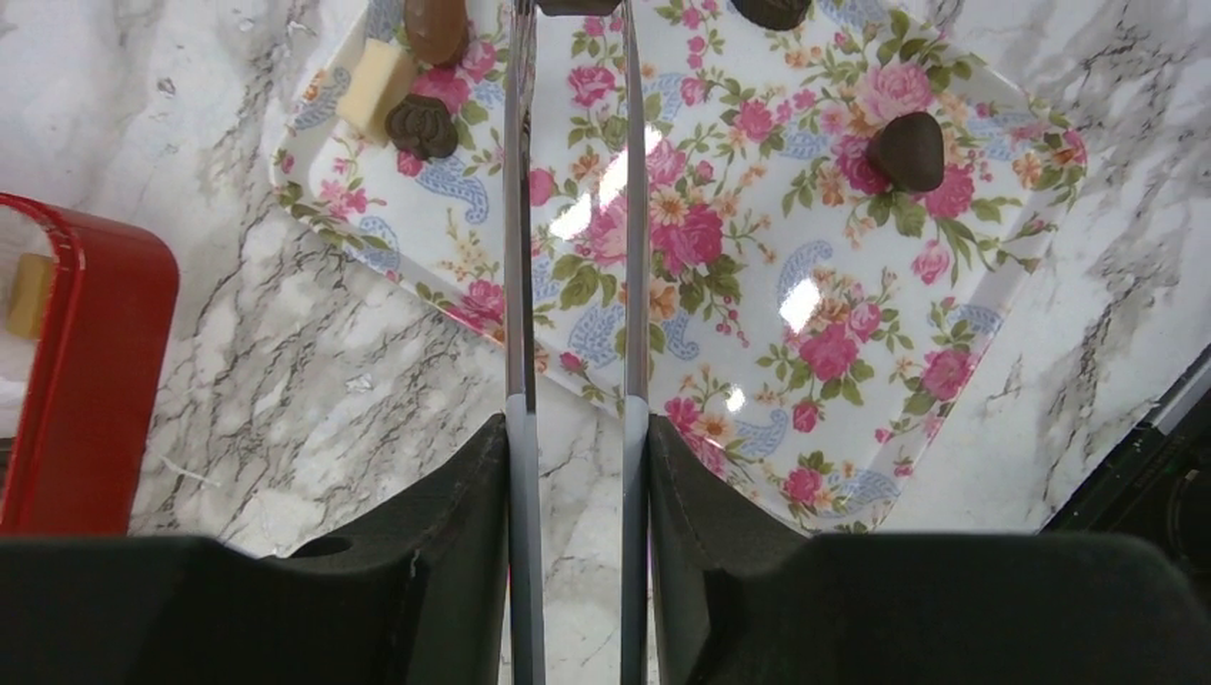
Starting from the middle of the photo, should the arm slide right or left to avoid the red box @ (99, 357)?
=> right
Suppose a robot must pull the red box @ (99, 357), not push it, so it lines up with the image centre. Which side of the red box @ (99, 357) should the gripper hold, left or right?
=> right
